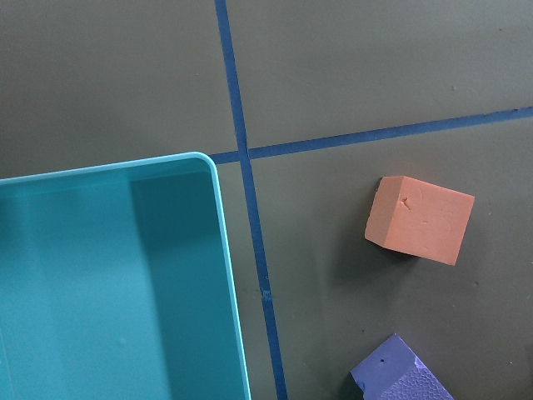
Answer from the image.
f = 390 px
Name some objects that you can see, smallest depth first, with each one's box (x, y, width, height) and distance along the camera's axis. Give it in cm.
orange foam block: [365, 176, 110, 89], 31.5 cm
purple foam block: [351, 334, 102, 66], 33.9 cm
teal plastic bin: [0, 152, 250, 248], 36.2 cm

